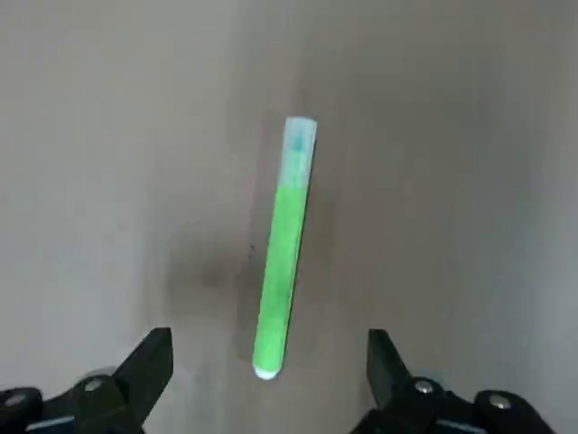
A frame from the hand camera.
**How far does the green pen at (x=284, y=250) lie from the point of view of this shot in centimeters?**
16.9 cm

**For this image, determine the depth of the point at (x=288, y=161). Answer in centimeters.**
16.7 cm

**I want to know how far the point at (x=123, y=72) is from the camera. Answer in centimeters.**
16.5 cm

